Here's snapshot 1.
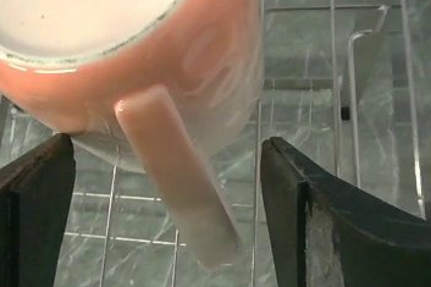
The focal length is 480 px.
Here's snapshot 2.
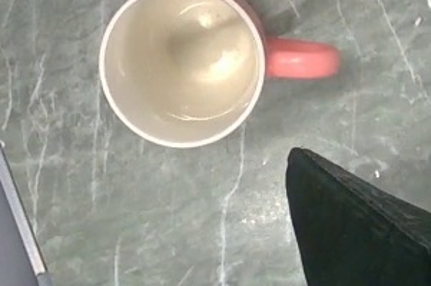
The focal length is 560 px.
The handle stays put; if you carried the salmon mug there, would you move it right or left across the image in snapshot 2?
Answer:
right
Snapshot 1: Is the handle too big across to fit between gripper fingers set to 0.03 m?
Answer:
no
